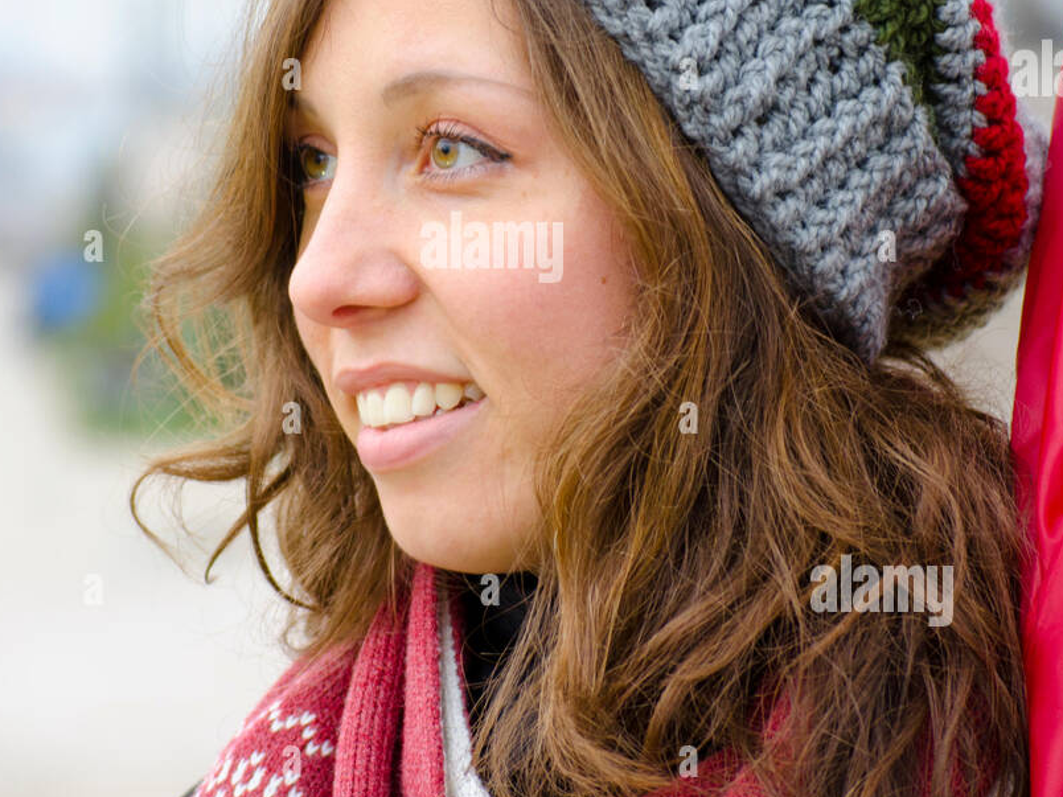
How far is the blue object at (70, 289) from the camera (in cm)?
427.0
